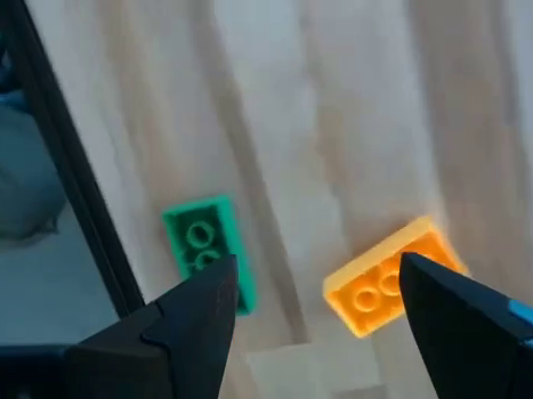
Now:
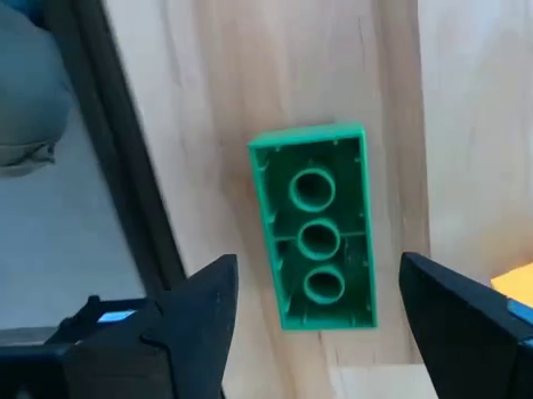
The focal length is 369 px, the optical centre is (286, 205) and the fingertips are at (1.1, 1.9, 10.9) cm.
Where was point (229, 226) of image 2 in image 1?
[166, 264]
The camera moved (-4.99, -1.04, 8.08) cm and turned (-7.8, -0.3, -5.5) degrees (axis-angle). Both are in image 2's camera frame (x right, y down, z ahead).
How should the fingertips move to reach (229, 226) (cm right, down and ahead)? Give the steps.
Match in image 1: (166, 264)
Lens distortion: small
Without the rotation = (166, 264) rotated by (7.8, 0.3, 5.5) degrees = (167, 202)
Disparity in x = 167 - 229 = -62 px
Pixels from centre = 167 - 286 = -119 px
Depth = (focal length · move right - pixels from centre · move ahead) / disparity = (369 · (-4.99) - (-119) · 8.08) / (-62) = (-1841.31 - (-961.52)) / (-62) = -879.79 / (-62) = 14.2 cm
Right of the camera = (x - centre x) · depth / focal length = (229 - 286) · 14.2 / 369 = -2.2 cm
Down from the camera = (y - centre y) · depth / focal length = (226 - 205) · 14.2 / 369 = 0.8 cm
Offset = (right, down, depth) - fingertips = (-2.2, 0.8, 14.2) - (1.1, 1.9, 10.9) = (-3.3, -1.1, 3.3) cm
If I closed now, would that point be between the fingertips? no
